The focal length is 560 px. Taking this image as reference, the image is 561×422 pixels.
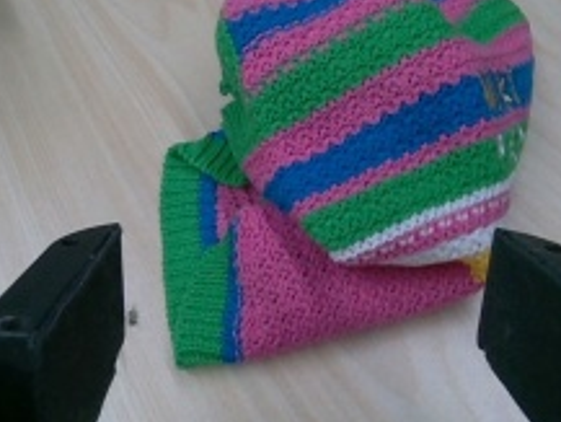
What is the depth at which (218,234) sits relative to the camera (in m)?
0.222

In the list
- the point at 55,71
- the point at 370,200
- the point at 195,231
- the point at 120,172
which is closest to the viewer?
the point at 370,200

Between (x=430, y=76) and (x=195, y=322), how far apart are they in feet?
0.370

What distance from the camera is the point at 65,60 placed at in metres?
0.277

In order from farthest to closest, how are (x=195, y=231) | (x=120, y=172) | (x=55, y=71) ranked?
(x=55, y=71)
(x=120, y=172)
(x=195, y=231)

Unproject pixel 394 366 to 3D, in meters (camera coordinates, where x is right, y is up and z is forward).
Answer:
(0.039, -0.053, 0.195)

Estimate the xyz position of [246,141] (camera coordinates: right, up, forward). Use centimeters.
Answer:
(-1.2, 2.4, 19.5)

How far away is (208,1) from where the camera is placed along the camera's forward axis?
28.8 cm

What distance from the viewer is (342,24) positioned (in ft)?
0.608

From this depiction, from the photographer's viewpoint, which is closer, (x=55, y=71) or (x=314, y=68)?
(x=314, y=68)

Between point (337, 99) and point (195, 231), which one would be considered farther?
point (195, 231)

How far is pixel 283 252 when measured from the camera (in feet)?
0.621

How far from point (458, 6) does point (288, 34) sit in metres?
0.087

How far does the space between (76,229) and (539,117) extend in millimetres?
197

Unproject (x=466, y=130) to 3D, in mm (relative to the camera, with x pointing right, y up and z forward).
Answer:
(58, 25, 180)

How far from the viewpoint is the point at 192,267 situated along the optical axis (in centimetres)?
21.4

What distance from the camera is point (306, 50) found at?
0.604ft

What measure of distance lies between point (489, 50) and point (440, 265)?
7.8 cm

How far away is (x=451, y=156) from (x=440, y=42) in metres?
0.036

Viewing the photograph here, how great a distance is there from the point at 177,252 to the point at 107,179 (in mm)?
51

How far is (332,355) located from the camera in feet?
0.650

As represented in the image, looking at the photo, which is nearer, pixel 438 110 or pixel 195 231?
pixel 438 110

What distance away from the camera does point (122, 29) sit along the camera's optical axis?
0.931 ft
